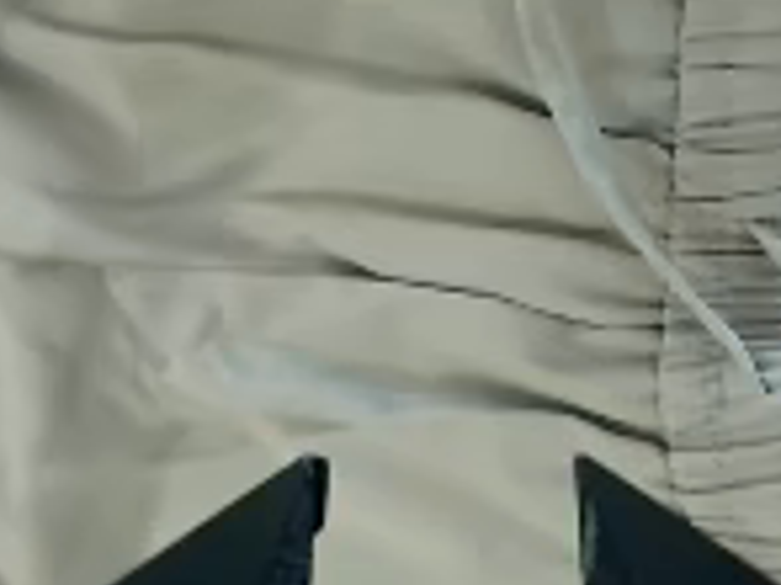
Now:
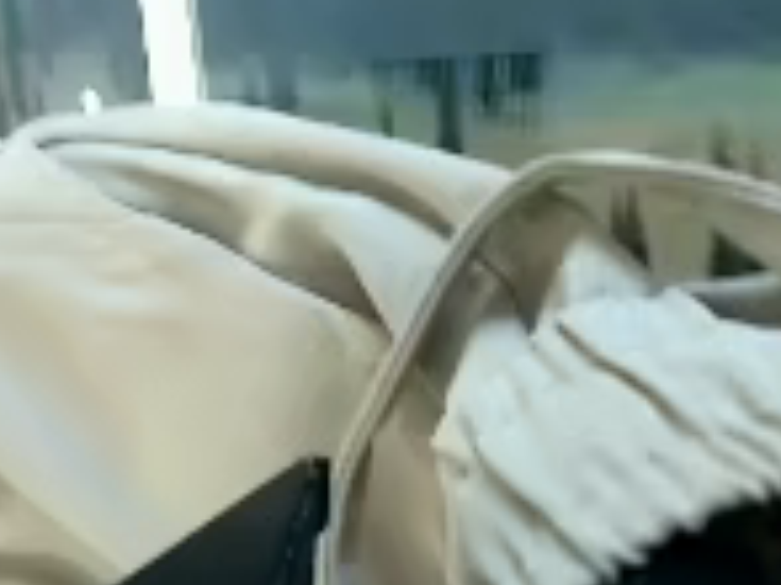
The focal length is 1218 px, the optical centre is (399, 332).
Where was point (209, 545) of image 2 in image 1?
on the gripper
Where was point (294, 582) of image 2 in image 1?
on the gripper
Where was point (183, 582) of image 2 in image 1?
on the gripper
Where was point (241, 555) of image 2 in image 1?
on the gripper
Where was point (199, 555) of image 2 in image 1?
on the gripper
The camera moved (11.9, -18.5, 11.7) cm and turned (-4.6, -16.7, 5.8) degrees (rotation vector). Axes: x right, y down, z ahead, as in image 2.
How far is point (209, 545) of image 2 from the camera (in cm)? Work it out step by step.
In image 1: it moves with the camera, so can't triangulate
Depth by eye: about 13.5 cm
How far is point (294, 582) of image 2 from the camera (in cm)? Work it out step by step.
In image 1: it moves with the camera, so can't triangulate
Depth by eye: about 14.6 cm
